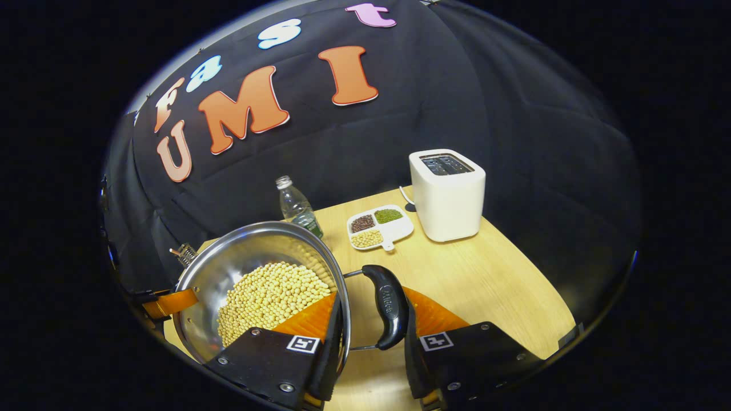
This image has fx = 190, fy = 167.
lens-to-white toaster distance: 0.28 m.
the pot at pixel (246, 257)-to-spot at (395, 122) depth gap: 0.38 m.
